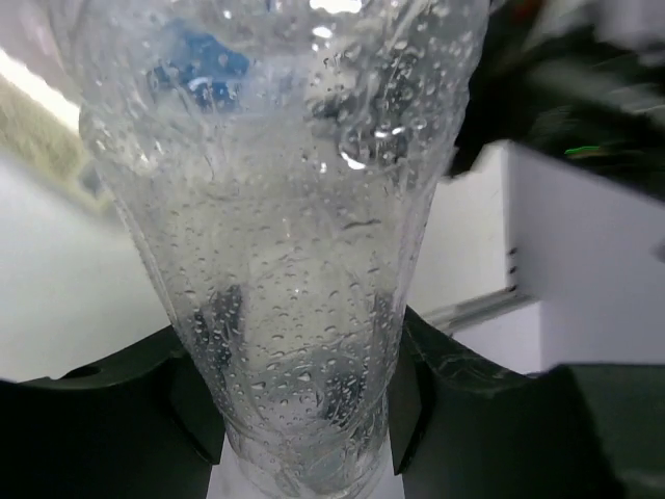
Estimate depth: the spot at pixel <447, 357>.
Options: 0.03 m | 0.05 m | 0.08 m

0.08 m

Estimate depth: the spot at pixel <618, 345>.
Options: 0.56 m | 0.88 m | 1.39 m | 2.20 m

0.56 m

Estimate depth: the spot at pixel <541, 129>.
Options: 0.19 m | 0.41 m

0.19 m

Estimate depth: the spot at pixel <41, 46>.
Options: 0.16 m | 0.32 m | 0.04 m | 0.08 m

0.32 m

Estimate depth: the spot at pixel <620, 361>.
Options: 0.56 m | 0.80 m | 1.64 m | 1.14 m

0.56 m

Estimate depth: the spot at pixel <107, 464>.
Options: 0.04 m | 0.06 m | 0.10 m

0.06 m

